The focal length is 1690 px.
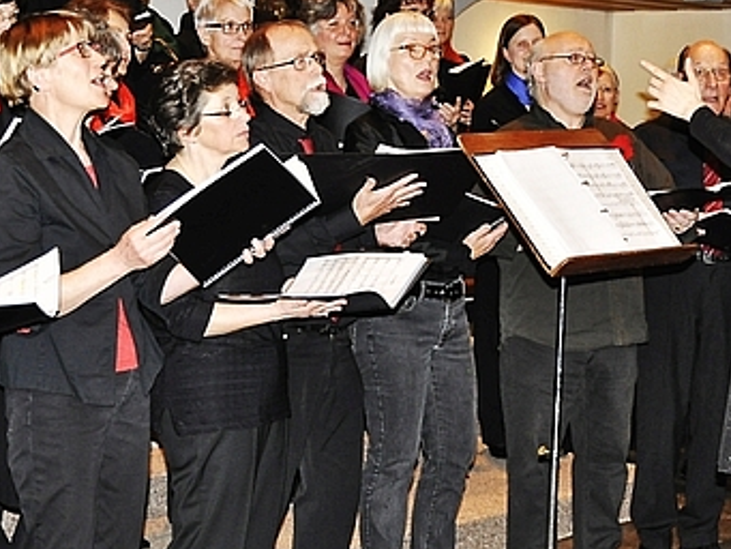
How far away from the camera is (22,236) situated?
322 cm

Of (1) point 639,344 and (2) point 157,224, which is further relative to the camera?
(1) point 639,344

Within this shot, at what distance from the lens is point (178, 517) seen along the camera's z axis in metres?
3.53

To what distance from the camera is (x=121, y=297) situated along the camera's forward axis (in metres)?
3.33

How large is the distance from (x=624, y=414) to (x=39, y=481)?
2119mm

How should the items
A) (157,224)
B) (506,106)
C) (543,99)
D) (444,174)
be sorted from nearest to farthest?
1. (157,224)
2. (444,174)
3. (543,99)
4. (506,106)

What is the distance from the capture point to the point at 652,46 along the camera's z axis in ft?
41.2

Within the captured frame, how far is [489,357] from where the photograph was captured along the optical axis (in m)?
6.09

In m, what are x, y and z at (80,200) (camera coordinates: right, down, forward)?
(-0.56, -0.14, 3.31)

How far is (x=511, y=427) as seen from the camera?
481 cm

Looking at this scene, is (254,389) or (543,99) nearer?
(254,389)

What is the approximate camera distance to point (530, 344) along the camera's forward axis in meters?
4.79

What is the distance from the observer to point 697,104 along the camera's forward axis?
3375 millimetres

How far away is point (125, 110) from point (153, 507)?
1190mm

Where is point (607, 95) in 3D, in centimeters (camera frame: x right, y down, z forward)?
(87, -64, 606)

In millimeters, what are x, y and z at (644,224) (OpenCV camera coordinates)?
(594, -107, 3594)

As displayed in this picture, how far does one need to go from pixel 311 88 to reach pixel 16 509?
1299 mm

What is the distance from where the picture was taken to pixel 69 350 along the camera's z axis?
326 centimetres

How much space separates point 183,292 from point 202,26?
164cm

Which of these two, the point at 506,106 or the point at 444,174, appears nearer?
the point at 444,174

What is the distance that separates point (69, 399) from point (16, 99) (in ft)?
2.04

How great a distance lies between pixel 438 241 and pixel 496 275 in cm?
178

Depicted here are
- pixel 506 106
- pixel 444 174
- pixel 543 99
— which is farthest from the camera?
pixel 506 106
